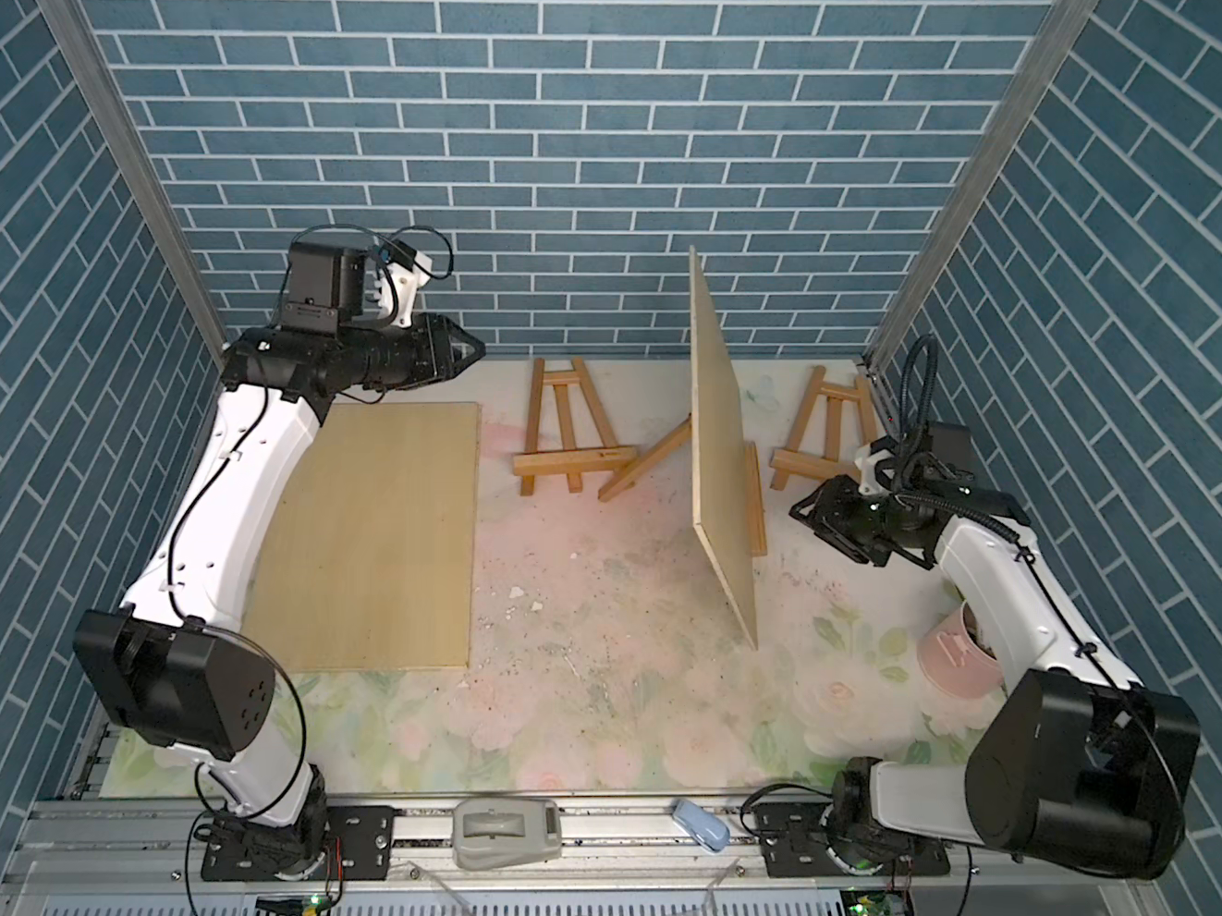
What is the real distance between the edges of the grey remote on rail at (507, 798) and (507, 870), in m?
0.077
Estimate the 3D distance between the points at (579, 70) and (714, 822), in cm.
91.1
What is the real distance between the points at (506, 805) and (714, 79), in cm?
91.9
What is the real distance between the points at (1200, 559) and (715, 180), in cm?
70.8
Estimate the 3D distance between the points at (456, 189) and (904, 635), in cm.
88.2
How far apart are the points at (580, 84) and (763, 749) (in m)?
0.868
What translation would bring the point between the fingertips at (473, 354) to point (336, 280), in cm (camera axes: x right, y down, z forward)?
-10.3, -4.7, -17.1
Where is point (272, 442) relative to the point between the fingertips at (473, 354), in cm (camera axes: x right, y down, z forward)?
-12.6, 8.9, -25.7
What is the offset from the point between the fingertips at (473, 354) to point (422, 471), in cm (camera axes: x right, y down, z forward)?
-10.4, 15.3, 30.5
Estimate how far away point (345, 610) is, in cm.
91.5
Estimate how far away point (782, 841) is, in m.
0.749
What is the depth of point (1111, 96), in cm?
77.5
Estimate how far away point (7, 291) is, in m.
0.738
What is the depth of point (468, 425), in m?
1.125
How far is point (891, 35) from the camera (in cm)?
85.0
